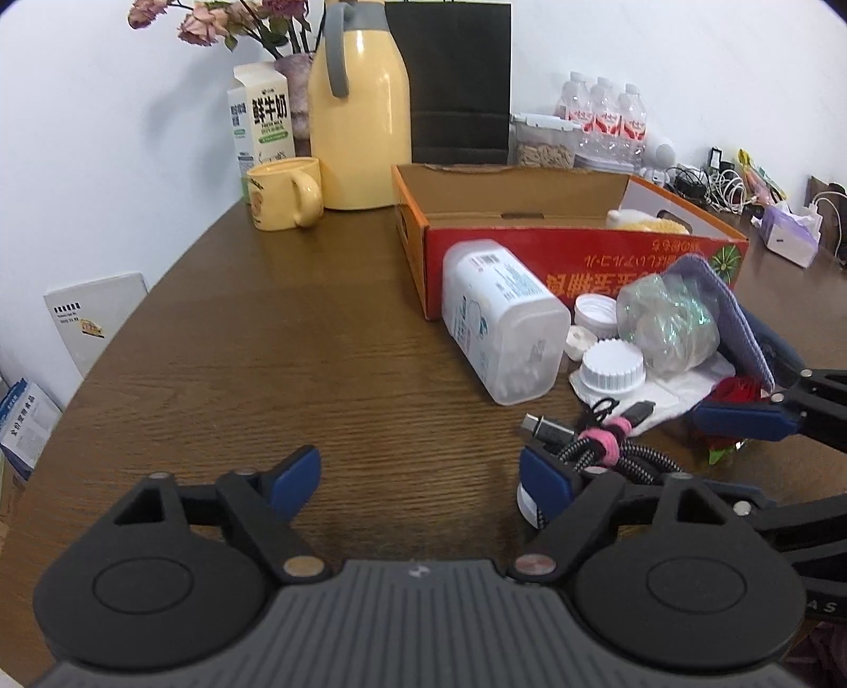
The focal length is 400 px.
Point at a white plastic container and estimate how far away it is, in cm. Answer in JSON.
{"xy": [503, 318], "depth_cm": 18.5}
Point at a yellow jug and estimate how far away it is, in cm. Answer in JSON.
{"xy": [360, 117], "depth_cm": 42.5}
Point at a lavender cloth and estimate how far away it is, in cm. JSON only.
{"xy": [731, 318], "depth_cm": 17.1}
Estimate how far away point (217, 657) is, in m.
0.035
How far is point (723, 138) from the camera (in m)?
0.647
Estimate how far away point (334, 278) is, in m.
0.347
